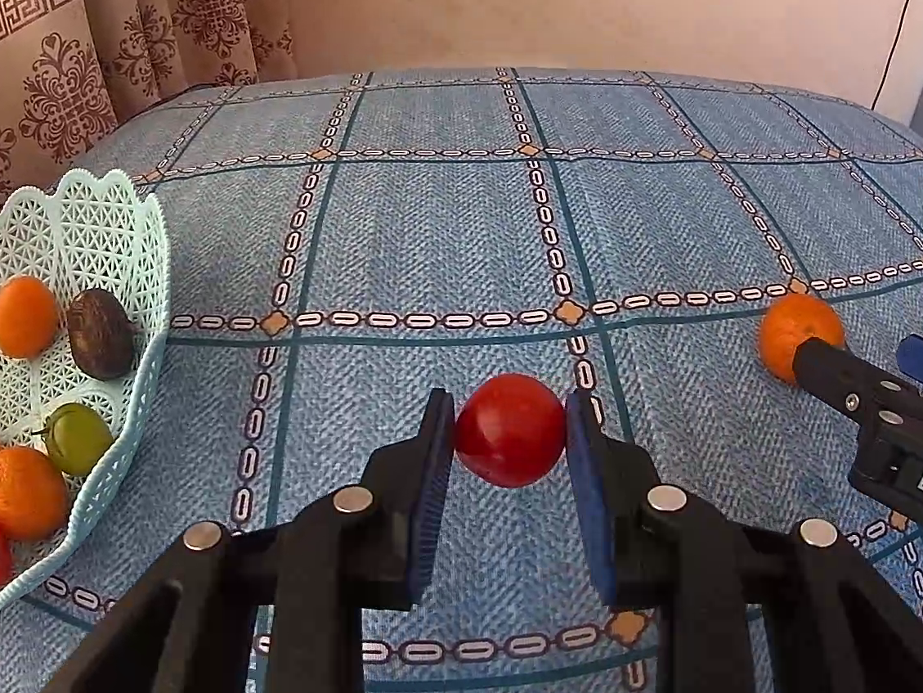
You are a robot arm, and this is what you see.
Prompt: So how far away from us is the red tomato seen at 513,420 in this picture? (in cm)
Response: Along the camera's viewing axis, the red tomato seen at 513,420 is 11.5 centimetres out.

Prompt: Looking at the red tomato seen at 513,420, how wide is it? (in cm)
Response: In reality, the red tomato seen at 513,420 is 2.6 centimetres wide.

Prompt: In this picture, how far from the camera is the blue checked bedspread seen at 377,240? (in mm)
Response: The blue checked bedspread seen at 377,240 is at a depth of 236 millimetres.

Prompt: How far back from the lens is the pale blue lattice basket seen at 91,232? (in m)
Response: In this image, the depth of the pale blue lattice basket seen at 91,232 is roughly 0.187 metres.

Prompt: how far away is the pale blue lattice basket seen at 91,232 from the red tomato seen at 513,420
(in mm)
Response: The actual distance between the red tomato seen at 513,420 and the pale blue lattice basket seen at 91,232 is close to 227 millimetres.

